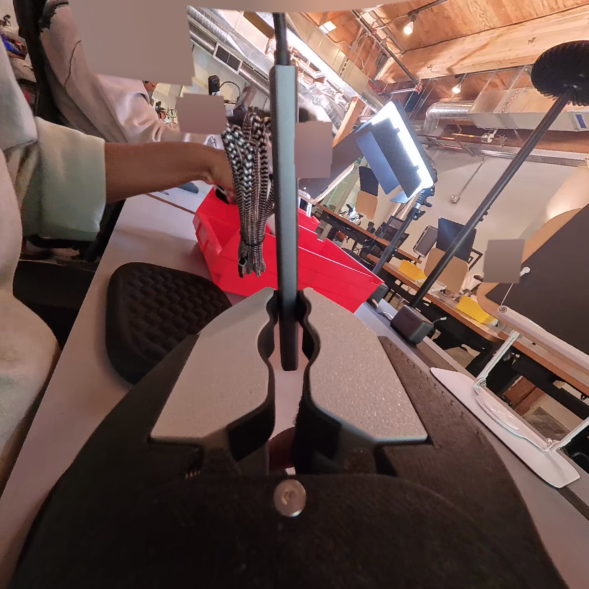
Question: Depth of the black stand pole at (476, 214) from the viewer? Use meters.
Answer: 1.547 meters.

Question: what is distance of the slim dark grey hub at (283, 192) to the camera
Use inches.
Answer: 4.1 inches.

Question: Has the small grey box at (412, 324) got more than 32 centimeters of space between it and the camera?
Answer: Yes.

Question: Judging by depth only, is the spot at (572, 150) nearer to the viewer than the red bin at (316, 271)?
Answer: No.

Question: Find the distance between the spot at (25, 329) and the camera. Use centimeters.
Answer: 18.6 centimeters.

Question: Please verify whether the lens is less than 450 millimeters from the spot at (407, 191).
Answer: No.

